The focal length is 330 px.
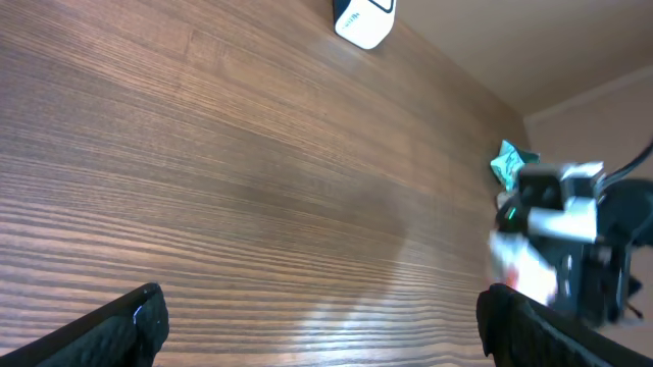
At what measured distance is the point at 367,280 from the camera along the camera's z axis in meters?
0.401

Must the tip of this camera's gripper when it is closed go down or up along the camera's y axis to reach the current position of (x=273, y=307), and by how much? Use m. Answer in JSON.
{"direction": "down", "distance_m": 0.084}

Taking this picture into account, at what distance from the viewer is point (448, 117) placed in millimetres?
680

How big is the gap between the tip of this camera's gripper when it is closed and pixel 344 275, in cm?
29.5

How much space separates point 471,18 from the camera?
2.245 feet

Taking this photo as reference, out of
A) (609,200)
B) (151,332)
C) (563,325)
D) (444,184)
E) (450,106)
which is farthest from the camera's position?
(450,106)

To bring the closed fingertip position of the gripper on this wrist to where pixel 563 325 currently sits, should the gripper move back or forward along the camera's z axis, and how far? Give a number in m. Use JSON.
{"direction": "back", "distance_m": 0.028}

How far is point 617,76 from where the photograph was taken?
2.655 feet

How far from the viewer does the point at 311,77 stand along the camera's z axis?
17.88 inches

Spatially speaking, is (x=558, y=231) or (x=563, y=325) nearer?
(x=563, y=325)

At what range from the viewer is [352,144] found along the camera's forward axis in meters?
0.463

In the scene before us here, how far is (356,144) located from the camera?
1.536ft

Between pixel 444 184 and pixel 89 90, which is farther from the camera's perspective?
pixel 444 184

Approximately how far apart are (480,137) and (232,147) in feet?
2.001

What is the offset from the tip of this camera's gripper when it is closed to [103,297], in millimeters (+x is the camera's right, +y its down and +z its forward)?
(-160, 48, 141)

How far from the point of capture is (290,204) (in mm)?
365

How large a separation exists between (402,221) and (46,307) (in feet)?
1.294

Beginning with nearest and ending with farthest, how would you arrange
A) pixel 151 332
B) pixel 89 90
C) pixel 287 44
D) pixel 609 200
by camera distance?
pixel 151 332
pixel 89 90
pixel 609 200
pixel 287 44

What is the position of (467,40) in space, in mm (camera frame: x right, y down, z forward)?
(314, -323, 736)

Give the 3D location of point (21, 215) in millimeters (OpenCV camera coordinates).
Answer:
(-208, 21, 223)

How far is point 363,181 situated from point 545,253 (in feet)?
0.764

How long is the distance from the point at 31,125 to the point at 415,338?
44.6cm

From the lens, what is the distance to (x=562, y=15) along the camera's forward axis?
2.196 ft

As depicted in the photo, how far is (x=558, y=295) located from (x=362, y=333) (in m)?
0.197

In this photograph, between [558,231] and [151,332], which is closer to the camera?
[151,332]

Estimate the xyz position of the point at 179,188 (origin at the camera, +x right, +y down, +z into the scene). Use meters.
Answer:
(-0.133, 0.003, 0.295)
